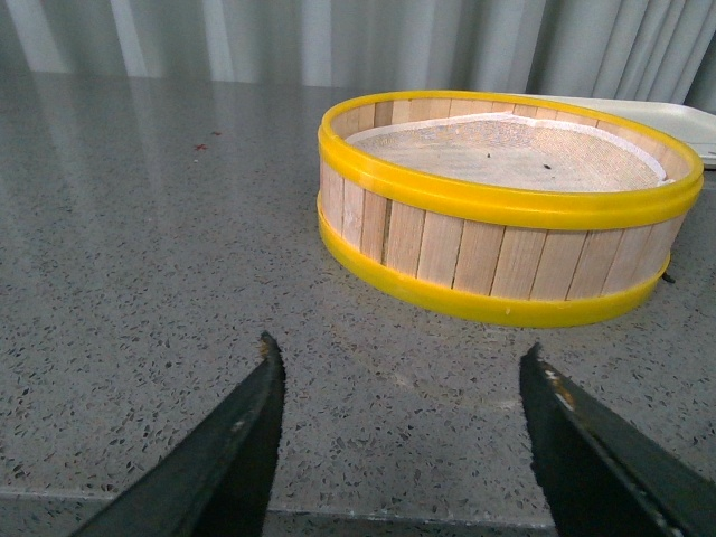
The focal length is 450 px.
Q: what's the side-to-side gap from the fingers to the yellow-rimmed steamer basket seen at <503, 257>
A: Estimate: 5.6 cm right.
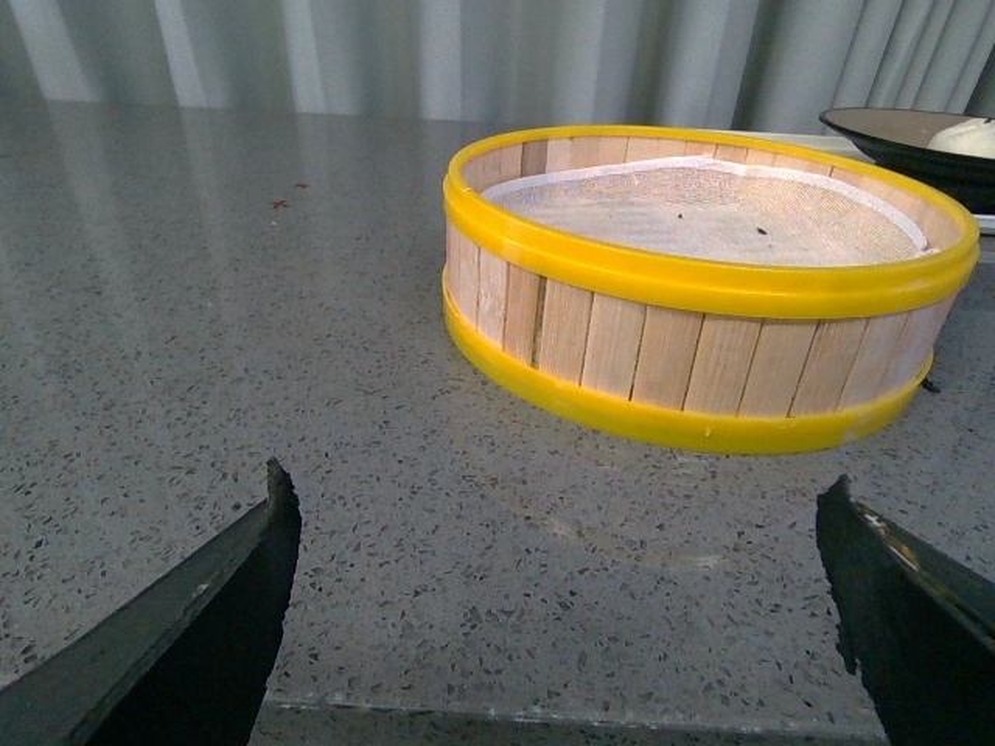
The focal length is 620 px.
Q: what's the side-to-side gap from the fingers to the steamer basket seen at <700, 280>
A: Estimate: 5.2 cm right.
